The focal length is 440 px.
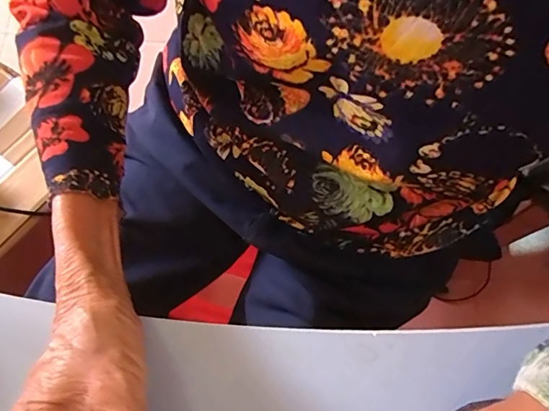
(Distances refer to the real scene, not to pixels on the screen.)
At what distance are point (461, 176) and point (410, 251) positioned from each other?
114 mm

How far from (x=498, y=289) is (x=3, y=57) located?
1389 mm

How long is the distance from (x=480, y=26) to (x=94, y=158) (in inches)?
8.66

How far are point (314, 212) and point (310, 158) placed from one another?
0.143 feet

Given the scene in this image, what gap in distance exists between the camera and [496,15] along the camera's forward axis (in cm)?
21.8

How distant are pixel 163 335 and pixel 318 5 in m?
0.21

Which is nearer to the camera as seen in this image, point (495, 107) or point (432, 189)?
point (495, 107)

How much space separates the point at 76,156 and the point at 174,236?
8.43 inches

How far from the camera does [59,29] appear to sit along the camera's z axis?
283mm

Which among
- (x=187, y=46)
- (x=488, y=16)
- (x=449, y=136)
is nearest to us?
(x=488, y=16)

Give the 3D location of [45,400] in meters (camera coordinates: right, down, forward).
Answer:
(-0.108, 0.092, 0.186)

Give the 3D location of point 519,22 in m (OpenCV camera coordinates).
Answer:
(0.105, -0.079, 0.218)

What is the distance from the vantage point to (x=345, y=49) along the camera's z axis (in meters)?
0.25

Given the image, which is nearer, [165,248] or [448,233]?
[448,233]

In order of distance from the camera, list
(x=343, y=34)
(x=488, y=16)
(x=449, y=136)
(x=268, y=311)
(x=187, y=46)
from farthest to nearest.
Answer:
(x=268, y=311)
(x=187, y=46)
(x=449, y=136)
(x=343, y=34)
(x=488, y=16)

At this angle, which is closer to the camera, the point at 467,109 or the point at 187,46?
the point at 467,109

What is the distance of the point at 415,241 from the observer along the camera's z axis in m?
0.39

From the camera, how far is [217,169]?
16.93 inches

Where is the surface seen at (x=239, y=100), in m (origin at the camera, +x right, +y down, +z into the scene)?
(-0.030, -0.082, 0.356)

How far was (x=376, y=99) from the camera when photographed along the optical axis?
0.27 meters

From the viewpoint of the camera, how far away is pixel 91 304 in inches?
8.21

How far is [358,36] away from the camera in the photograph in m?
0.24

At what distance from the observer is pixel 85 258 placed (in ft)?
0.75
